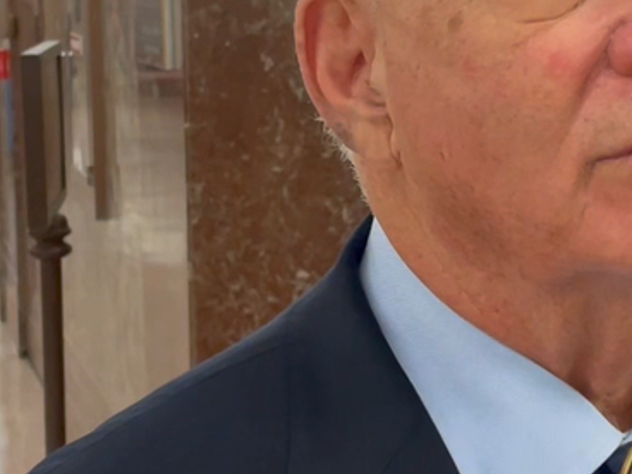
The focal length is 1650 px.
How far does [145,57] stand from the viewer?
173 inches

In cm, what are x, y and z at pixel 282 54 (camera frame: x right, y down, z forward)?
(-7, -41, 373)

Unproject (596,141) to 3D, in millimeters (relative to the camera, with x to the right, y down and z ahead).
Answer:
(170, -58, 988)

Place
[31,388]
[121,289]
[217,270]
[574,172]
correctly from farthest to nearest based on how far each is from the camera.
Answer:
[31,388] > [121,289] > [217,270] > [574,172]

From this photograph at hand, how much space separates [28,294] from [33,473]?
621 centimetres

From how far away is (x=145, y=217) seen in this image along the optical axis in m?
4.57

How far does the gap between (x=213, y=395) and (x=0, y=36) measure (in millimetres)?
7493

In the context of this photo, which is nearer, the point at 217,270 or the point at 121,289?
the point at 217,270

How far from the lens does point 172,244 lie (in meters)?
4.05

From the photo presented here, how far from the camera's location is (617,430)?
111cm

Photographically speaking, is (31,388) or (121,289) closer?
(121,289)

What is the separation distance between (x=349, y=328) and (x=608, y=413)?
201mm

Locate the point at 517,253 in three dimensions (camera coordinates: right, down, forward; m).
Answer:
(0.13, 0.01, 1.06)

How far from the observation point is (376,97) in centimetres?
112

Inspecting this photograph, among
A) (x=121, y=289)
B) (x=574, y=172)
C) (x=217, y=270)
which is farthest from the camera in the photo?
(x=121, y=289)

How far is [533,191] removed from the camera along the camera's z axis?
102 centimetres

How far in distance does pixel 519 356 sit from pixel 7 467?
4783 millimetres

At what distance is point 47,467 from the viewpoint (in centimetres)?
104

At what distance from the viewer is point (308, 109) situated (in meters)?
3.71

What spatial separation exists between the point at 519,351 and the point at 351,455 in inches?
5.9

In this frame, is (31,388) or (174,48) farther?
(31,388)

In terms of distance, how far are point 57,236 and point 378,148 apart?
231cm

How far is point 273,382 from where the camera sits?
1.09 m
